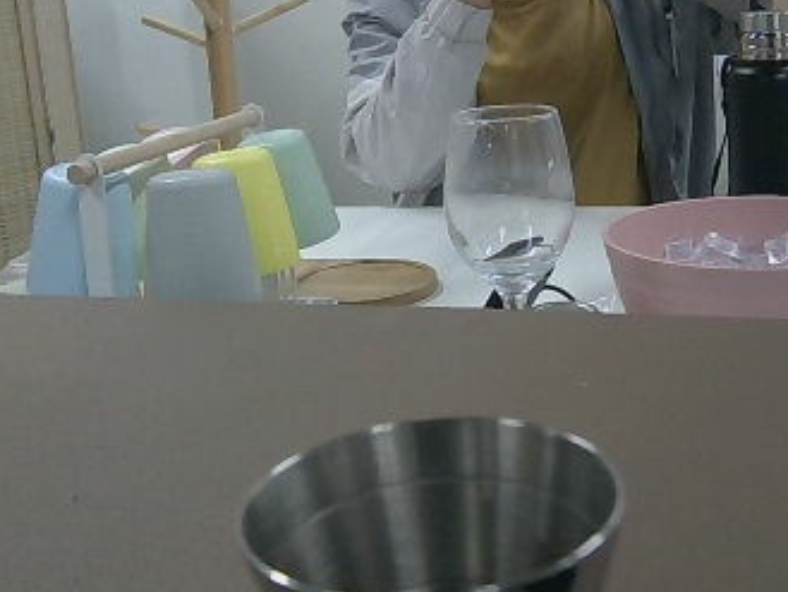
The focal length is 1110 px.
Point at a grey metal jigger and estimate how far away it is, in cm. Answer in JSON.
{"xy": [429, 554], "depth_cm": 15.7}
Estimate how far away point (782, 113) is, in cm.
86.8
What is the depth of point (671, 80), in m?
1.312
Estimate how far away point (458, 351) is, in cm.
52.4
